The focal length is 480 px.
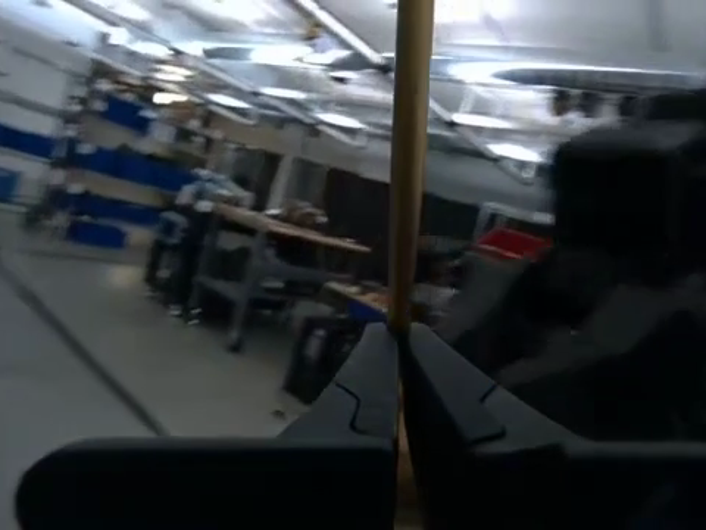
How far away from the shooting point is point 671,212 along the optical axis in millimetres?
165

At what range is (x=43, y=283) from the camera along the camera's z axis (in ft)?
12.289

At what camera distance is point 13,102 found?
16.439 ft

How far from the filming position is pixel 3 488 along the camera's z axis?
1.661m

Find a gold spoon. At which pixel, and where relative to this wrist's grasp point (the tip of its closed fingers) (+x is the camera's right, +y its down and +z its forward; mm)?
(411, 147), offset (-2, -41, -24)

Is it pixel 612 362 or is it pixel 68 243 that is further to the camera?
pixel 68 243

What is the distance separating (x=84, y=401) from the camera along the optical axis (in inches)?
92.94

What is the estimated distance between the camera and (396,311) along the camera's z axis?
3.84 inches

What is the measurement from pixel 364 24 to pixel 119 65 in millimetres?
3008

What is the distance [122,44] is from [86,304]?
11.543 ft

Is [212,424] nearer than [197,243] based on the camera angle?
Yes

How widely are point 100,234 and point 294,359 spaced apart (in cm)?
341.8

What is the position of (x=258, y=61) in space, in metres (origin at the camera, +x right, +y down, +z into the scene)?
(-1.084, -2.333, 5.475)

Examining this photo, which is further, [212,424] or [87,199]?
[87,199]

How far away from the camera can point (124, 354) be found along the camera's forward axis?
3.024 m

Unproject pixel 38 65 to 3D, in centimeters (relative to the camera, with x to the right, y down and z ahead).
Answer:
(-334.3, -212.3, 510.1)

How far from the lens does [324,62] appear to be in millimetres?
5228

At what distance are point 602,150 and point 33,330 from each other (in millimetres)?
3434
